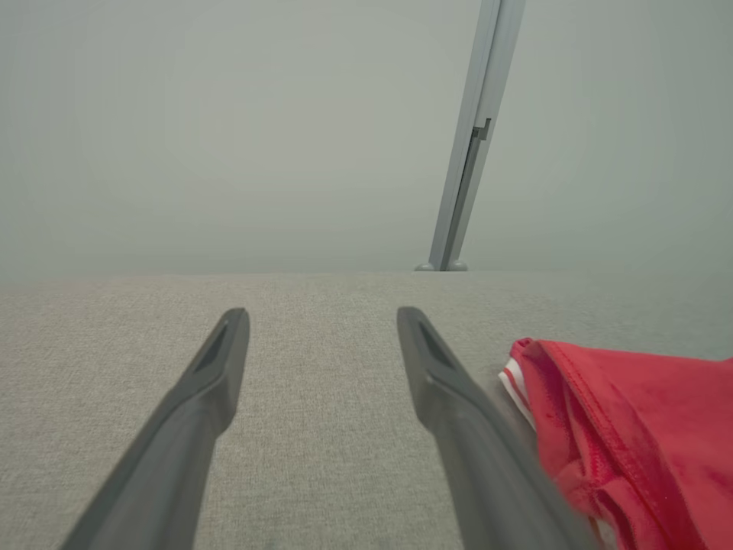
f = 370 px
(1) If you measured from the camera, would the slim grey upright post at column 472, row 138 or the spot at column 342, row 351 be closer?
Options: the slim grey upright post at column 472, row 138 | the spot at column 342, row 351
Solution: the spot at column 342, row 351
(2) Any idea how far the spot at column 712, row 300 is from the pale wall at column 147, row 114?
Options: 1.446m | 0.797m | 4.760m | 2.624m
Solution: 0.797m
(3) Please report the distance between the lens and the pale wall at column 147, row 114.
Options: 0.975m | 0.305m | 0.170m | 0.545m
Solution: 0.545m
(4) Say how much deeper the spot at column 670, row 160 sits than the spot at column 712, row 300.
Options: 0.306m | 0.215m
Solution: 0.306m
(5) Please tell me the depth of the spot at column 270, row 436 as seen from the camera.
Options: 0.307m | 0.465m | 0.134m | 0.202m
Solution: 0.202m
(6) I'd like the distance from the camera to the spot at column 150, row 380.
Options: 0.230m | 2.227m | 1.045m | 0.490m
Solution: 0.230m
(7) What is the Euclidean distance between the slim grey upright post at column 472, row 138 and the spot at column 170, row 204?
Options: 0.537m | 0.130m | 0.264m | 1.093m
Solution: 0.537m
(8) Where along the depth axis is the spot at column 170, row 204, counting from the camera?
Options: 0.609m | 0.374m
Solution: 0.609m
